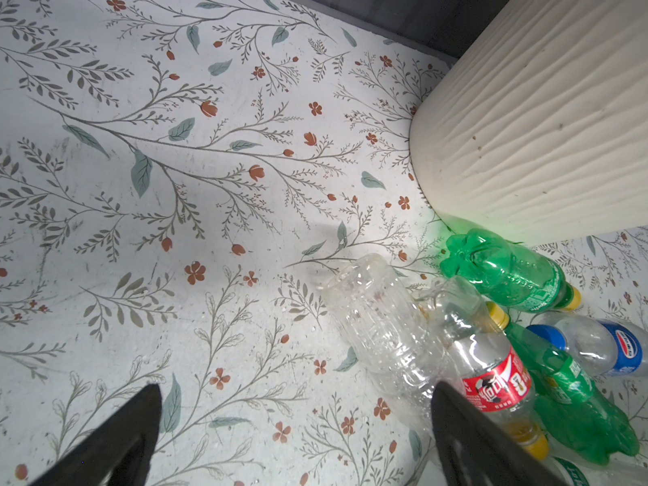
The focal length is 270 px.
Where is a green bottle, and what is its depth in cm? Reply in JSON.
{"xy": [514, 276], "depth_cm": 26.3}
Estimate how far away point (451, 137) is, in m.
0.276
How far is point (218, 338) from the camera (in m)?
0.215
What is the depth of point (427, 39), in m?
0.434
